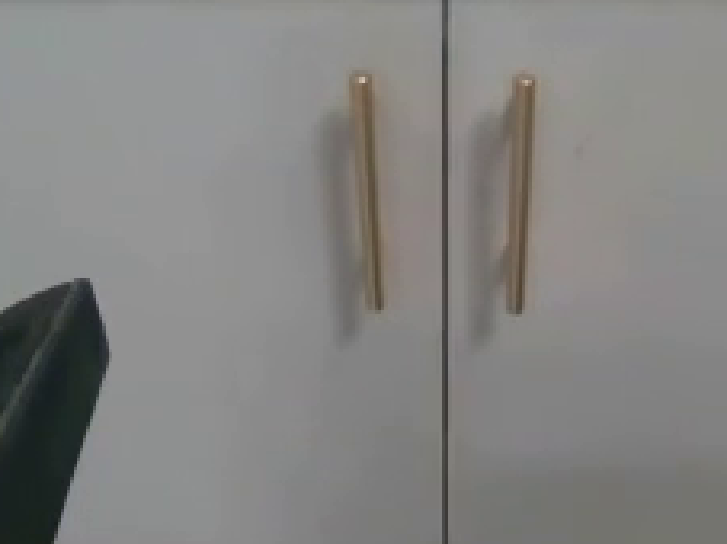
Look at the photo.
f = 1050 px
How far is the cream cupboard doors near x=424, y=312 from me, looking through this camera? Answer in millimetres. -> Approx. 619 millimetres.
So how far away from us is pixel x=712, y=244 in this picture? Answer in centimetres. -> Approx. 57.3 centimetres.
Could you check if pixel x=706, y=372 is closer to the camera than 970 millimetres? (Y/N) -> Y.
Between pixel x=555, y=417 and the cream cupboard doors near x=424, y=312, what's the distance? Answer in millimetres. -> Approx. 122 millimetres.
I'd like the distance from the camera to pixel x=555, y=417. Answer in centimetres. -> Approx. 66.5 centimetres.
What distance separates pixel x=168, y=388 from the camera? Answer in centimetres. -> Approx. 67.4 centimetres.
